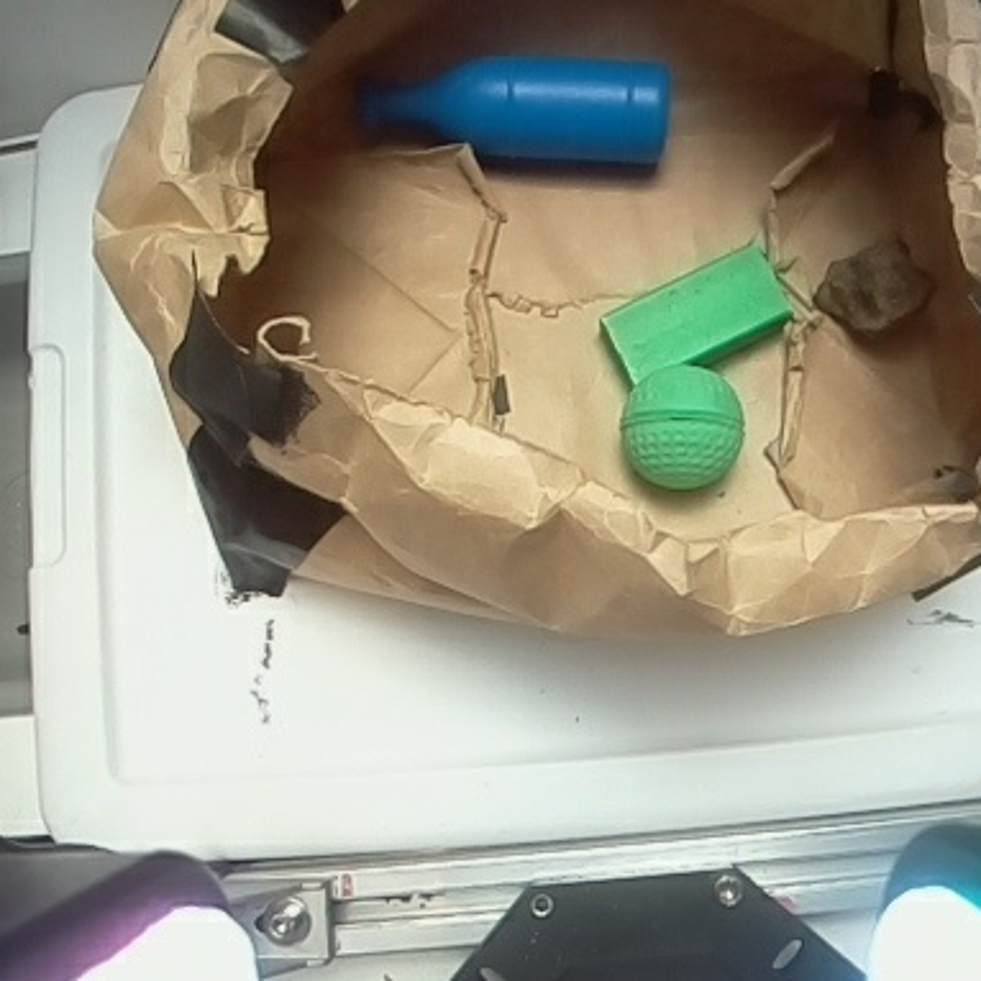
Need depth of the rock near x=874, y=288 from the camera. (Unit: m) 0.280 m.
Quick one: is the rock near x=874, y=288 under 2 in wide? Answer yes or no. Yes.
